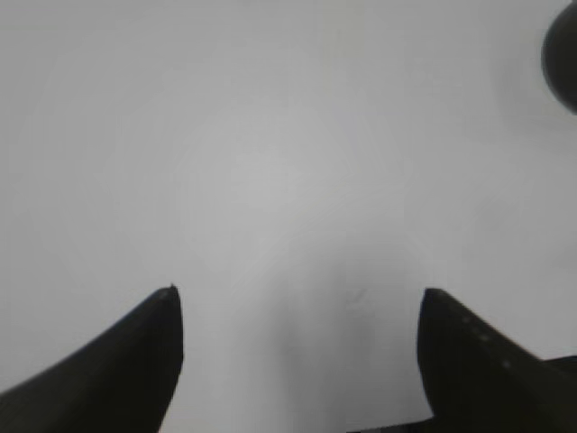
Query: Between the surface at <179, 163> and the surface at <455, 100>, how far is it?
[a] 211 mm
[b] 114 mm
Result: a
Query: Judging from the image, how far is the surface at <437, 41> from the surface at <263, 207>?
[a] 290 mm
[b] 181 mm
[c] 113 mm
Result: b
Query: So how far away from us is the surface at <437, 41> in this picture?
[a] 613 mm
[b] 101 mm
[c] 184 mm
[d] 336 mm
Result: d
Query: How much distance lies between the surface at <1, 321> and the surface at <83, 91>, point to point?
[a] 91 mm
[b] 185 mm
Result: b
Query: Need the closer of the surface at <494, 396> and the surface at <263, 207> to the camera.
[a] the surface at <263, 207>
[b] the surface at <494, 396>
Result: b
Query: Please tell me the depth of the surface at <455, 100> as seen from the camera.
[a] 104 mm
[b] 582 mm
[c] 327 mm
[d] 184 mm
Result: c
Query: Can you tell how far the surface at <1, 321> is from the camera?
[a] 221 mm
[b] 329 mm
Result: b
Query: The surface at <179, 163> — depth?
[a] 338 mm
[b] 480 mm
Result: a
